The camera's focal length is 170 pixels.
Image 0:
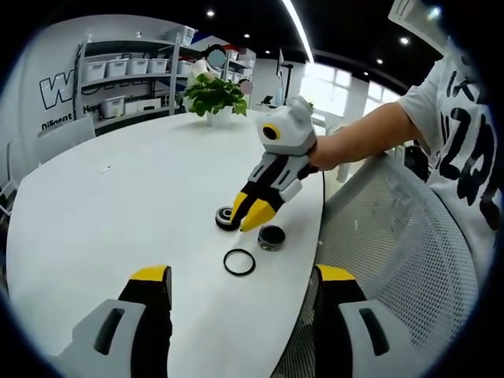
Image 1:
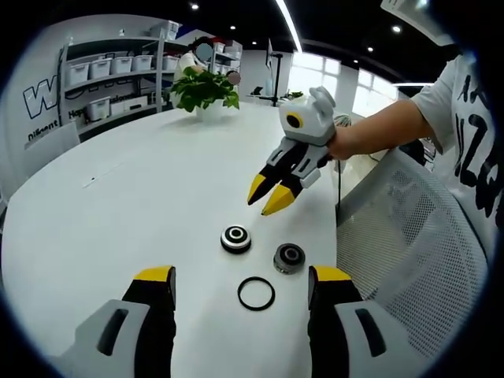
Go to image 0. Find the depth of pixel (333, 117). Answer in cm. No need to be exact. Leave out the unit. 416
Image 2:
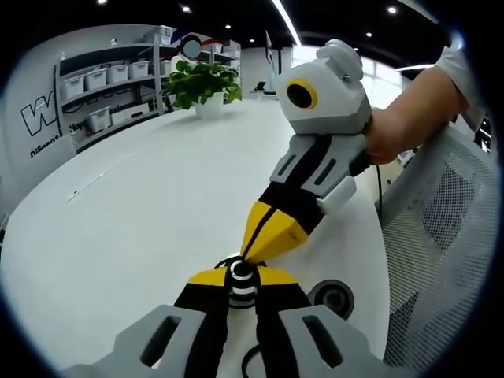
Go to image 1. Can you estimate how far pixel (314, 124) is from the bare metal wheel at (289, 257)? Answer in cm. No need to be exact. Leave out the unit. 18
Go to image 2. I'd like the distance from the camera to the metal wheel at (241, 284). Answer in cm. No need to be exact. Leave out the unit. 11
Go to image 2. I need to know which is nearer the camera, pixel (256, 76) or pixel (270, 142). pixel (270, 142)
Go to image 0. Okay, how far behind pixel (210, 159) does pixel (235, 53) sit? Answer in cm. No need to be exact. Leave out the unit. 222
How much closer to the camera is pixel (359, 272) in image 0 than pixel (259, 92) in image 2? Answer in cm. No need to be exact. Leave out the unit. 142
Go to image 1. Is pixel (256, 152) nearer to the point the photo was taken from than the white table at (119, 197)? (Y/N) N
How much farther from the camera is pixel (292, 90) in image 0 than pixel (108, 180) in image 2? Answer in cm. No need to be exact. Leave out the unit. 398
